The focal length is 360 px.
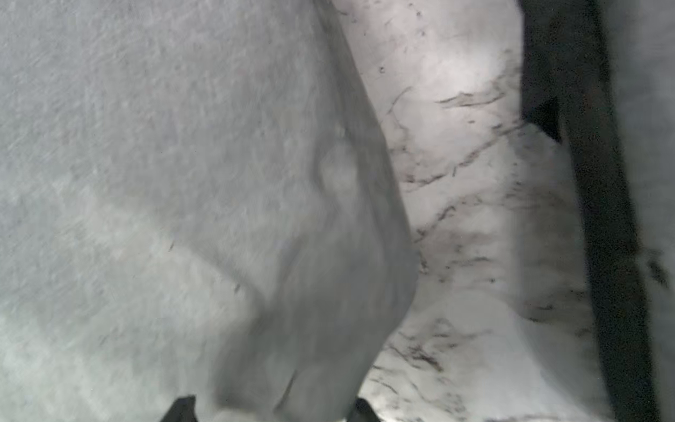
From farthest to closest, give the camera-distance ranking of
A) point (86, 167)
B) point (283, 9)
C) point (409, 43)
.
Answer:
1. point (409, 43)
2. point (283, 9)
3. point (86, 167)

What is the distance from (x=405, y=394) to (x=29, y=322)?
0.145 meters

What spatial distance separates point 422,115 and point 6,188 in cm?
16.2

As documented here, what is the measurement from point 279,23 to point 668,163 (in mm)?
115

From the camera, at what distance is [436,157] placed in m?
0.153

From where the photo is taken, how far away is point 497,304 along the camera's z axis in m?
0.143

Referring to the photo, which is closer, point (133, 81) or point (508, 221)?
point (133, 81)

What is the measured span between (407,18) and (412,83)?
0.087ft

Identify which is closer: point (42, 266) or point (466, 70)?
point (42, 266)

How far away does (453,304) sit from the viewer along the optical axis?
0.146m

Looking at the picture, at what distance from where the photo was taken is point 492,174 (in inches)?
5.85

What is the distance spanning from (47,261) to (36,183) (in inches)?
1.04

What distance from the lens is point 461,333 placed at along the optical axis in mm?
145

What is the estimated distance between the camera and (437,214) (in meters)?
0.151

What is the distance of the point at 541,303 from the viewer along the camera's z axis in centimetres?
14.1

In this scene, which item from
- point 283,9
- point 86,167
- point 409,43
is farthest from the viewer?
point 409,43

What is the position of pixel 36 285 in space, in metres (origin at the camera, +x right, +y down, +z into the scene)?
(-0.109, 0.025, 0.113)

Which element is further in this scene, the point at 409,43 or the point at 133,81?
the point at 409,43

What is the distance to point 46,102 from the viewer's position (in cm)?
11.5

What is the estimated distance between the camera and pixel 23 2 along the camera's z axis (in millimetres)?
126

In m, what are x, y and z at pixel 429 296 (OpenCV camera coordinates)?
(0.034, 0.031, 0.148)

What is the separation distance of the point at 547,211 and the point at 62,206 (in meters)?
0.171

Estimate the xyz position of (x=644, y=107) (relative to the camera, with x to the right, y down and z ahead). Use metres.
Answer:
(0.062, -0.020, 0.088)
